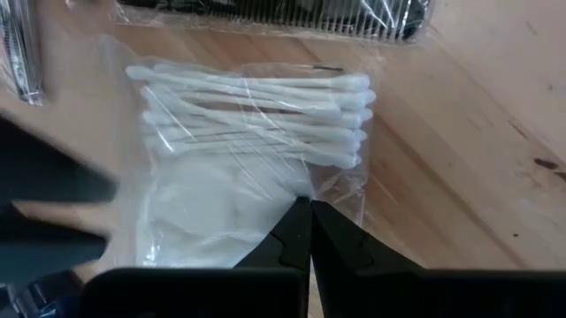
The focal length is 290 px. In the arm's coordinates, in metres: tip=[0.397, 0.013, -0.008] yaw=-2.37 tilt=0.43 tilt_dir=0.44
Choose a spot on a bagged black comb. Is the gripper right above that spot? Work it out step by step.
Bagged black comb: pixel (387, 21)
Where the gripper would land: (311, 208)
Error right in the picture ~ 0.022 m
Error up in the picture ~ 0.065 m
Picture right, in the arm's axes = (cos(yaw), sin(yaw)) = (cos(-2.37), sin(-2.37)) = (-0.717, -0.697)
Picture up, in the arm's axes = (-sin(yaw), cos(yaw)) = (0.697, -0.717)
Move = error right * picture right + error up * picture up = 0.022 * (-0.717, -0.697) + 0.065 * (0.697, -0.717) = (0.030, -0.062) m
New position = tip + move = (0.397, 0.013) + (0.030, -0.062) = (0.427, -0.049) m
Distance to move = sqrt(0.030**2 + (-0.062)**2) = 0.069 m
Lined up (within 0.02 m)? 0.069 >= 0.02, so no
